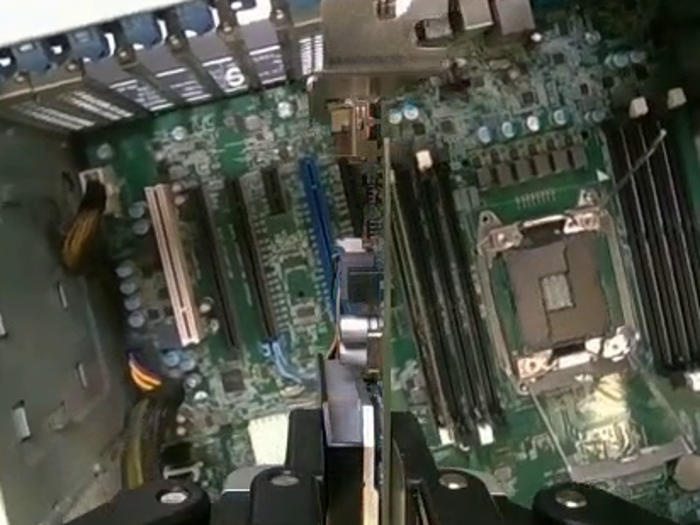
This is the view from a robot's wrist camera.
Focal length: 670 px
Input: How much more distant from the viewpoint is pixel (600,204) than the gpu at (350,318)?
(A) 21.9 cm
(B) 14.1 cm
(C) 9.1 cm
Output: (A)
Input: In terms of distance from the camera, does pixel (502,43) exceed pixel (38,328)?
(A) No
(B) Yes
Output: (B)
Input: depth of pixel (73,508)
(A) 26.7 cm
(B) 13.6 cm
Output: (A)
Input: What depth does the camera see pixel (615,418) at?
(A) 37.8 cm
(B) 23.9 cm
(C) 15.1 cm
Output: (A)
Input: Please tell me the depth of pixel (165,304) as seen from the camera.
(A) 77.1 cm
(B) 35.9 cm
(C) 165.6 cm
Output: (B)
